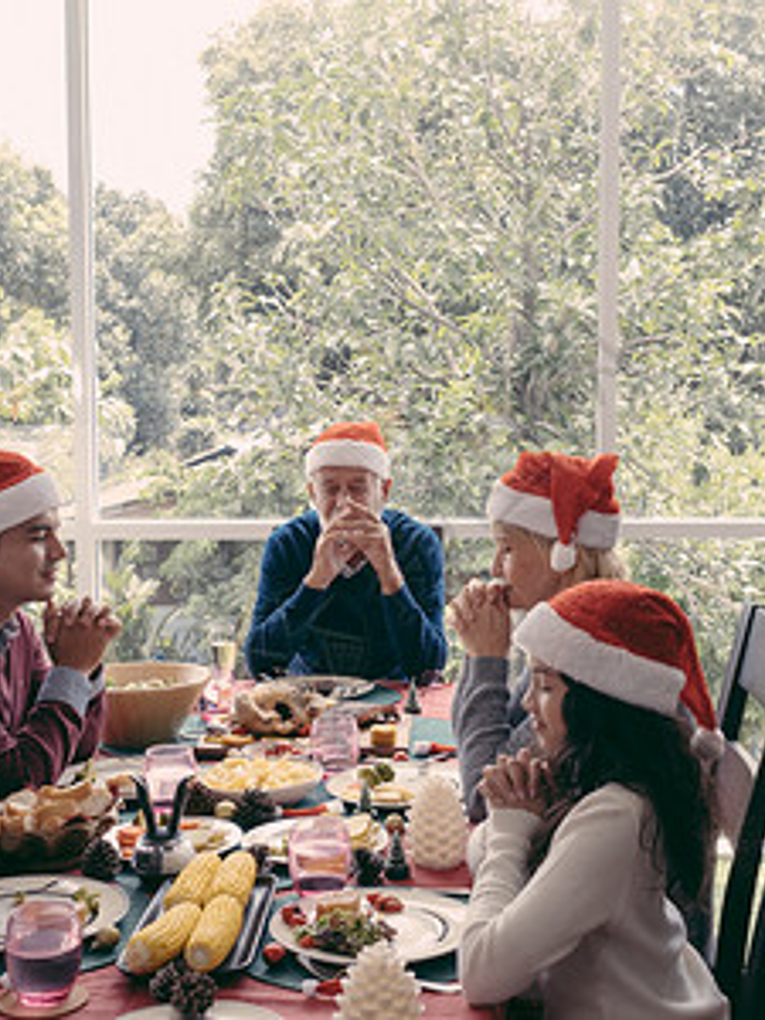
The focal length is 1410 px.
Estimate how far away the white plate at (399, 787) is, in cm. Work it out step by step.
Edge pixels: (324, 786), (457, 783)
Real size ~ 20.3 cm
Size in pixels = sqrt((457 - 324)**2 + (786 - 783)**2) = 133 px
Depth = focal length * real size / size in pixels = 1410 * 20.3 / 133 = 215.2 cm
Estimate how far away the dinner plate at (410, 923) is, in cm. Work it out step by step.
Edge pixels: (268, 931), (464, 923)
Real size ~ 22.3 cm
Size in pixels = sqrt((464 - 268)**2 + (931 - 923)**2) = 196 px
Depth = focal length * real size / size in pixels = 1410 * 22.3 / 196 = 160.4 cm
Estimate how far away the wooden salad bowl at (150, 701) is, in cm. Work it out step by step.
Edge pixels: (105, 680), (210, 680)
Real size ~ 18.1 cm
Size in pixels = 210 - 105 = 105 px
Depth = focal length * real size / size in pixels = 1410 * 18.1 / 105 = 243.1 cm
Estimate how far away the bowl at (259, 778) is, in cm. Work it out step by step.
Edge pixels: (197, 772), (318, 786)
Real size ~ 18.5 cm
Size in pixels = sqrt((318 - 197)**2 + (786 - 772)**2) = 122 px
Depth = focal length * real size / size in pixels = 1410 * 18.5 / 122 = 213.8 cm
